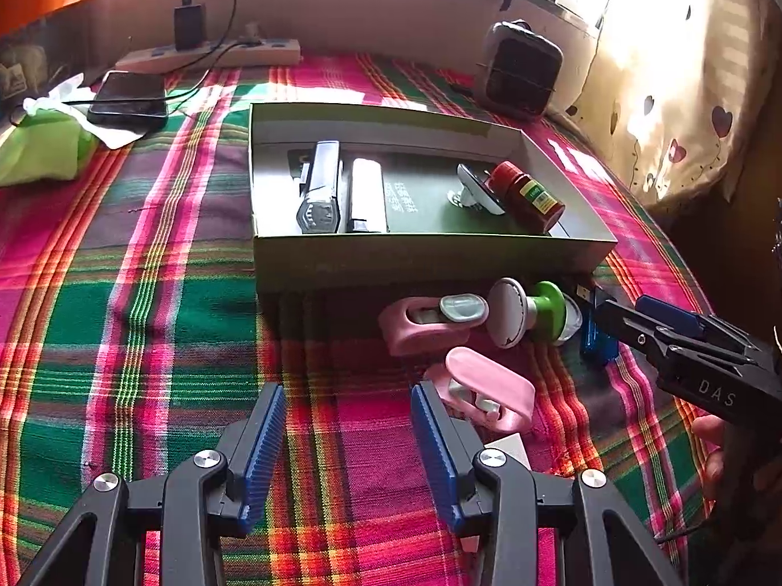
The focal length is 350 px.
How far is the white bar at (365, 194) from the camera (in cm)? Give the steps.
Real size ≈ 2.1 cm
Endpoints: (349, 194), (384, 196)
Apparent size = √((384 - 349)² + (196 - 194)²) = 35 px
Depth = focal length × real size / apparent size = 350 × 2.1 / 35 = 21.0 cm
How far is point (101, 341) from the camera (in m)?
0.13
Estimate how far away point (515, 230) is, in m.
0.23
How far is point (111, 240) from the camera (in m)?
0.17
